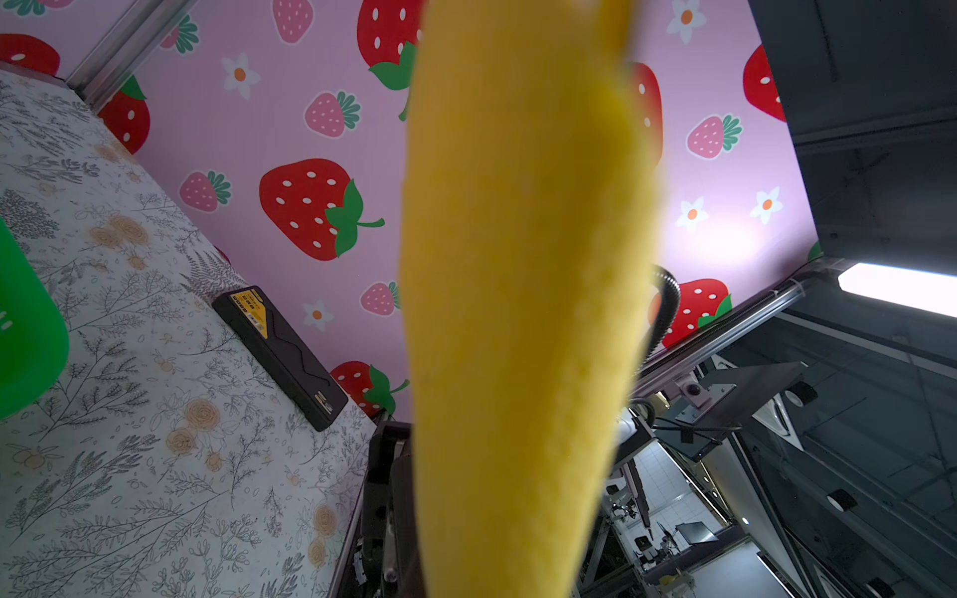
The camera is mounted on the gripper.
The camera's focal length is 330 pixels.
the black box span across ... 3.0 inches
viewer distance to the black box ... 20.4 inches
